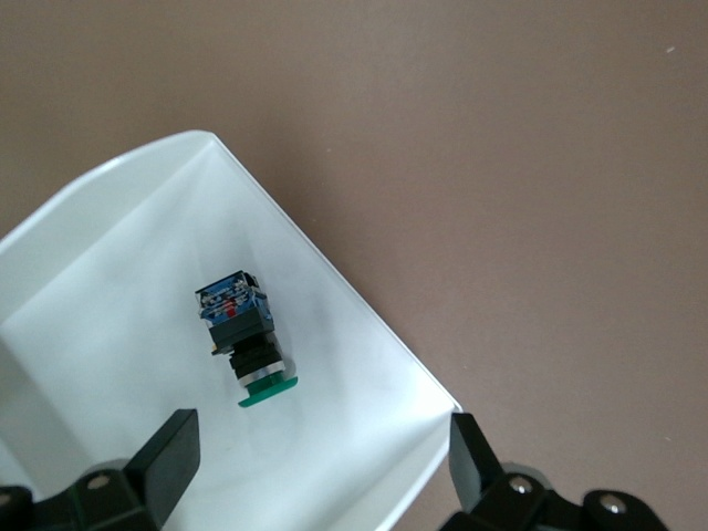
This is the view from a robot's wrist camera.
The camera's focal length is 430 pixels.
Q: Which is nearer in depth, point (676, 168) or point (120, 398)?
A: point (120, 398)
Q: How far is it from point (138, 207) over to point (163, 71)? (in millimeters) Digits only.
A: 178
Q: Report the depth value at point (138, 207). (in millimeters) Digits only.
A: 298
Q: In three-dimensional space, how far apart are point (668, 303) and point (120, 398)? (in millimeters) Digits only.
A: 426
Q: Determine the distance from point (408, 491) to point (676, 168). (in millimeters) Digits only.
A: 345
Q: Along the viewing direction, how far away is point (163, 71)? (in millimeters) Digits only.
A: 399
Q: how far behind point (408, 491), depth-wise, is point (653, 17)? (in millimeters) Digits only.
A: 136
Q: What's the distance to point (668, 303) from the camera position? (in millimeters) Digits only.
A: 351
